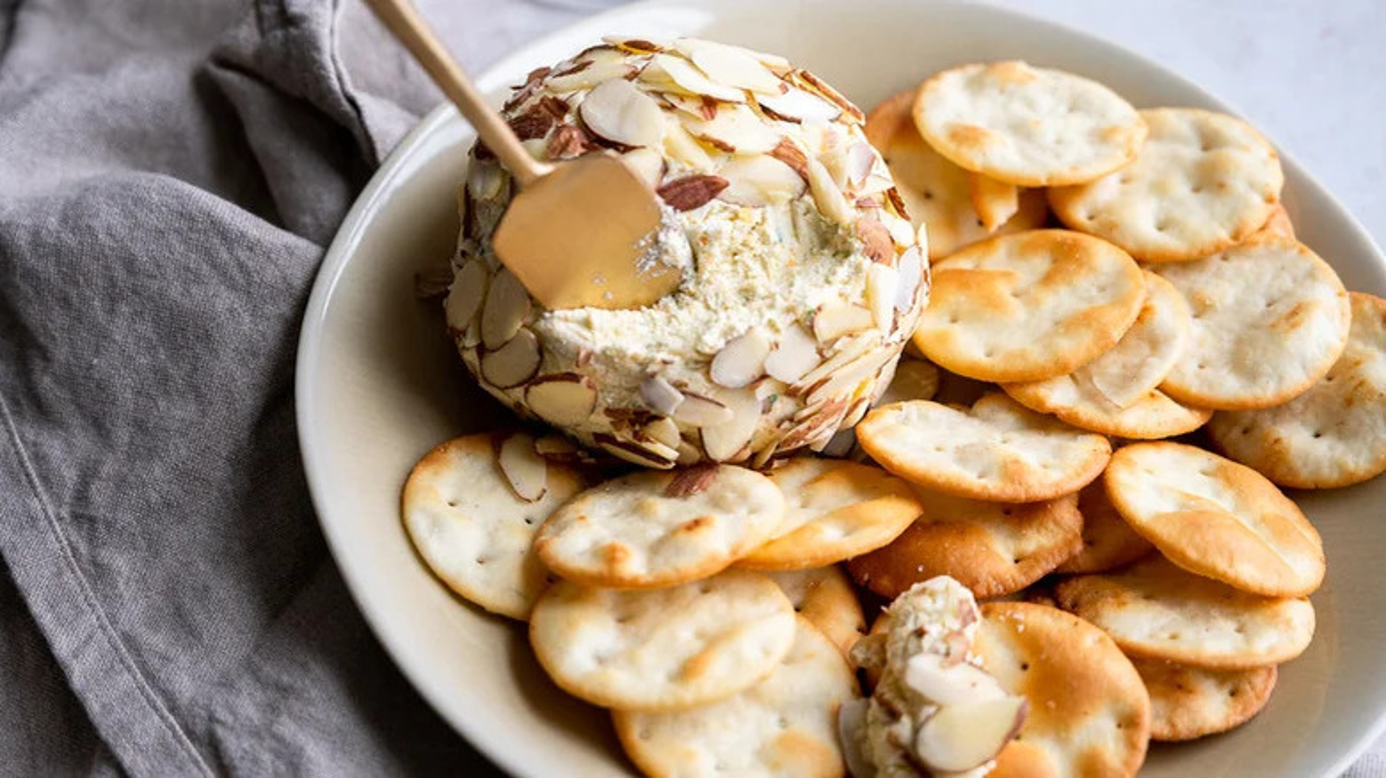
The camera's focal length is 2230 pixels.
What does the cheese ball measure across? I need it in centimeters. Probably around 9.2 centimetres.
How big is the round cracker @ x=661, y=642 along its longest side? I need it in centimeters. close to 5.0 centimetres
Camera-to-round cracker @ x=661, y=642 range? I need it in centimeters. I'd estimate 42.5 centimetres.
